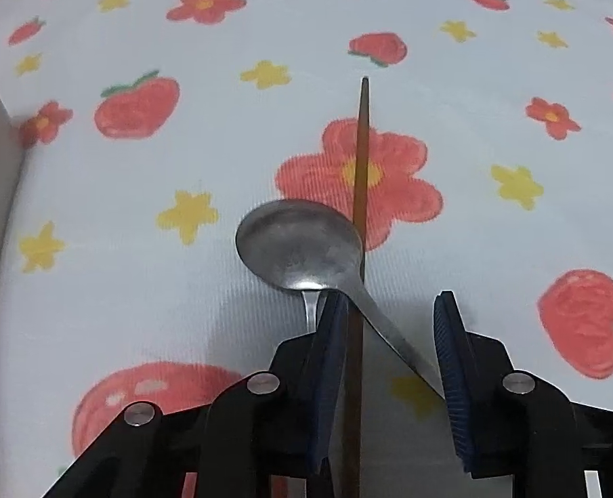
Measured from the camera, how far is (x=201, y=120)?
0.633 feet

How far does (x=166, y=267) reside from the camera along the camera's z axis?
0.155m

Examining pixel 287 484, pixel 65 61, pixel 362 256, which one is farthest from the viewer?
pixel 65 61

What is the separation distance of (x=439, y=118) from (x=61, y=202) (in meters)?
0.189

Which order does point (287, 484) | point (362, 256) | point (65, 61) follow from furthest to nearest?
1. point (65, 61)
2. point (362, 256)
3. point (287, 484)

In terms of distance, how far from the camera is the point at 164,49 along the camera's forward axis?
22.3 cm

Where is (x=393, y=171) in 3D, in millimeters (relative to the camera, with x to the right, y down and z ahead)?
(38, -34, 178)

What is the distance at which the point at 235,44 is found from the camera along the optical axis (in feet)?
0.735

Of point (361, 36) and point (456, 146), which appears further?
point (361, 36)

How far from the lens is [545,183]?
6.88 inches

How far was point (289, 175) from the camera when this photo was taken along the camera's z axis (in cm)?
17.6

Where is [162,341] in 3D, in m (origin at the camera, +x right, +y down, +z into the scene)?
(-0.053, 0.033, 0.142)

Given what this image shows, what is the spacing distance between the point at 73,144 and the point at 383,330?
0.569 feet

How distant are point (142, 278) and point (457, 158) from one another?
5.79 inches

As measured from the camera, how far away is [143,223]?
0.165 meters

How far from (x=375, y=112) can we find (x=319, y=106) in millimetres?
28

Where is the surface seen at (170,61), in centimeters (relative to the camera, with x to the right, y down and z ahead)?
(-8.4, -10.5, 21.7)

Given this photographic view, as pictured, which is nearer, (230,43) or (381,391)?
(381,391)

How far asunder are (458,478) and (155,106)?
211mm

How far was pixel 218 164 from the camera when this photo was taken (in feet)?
0.589

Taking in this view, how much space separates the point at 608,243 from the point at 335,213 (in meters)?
0.130

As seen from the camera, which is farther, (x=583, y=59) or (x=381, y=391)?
(x=583, y=59)

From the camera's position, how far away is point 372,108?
19.7 cm
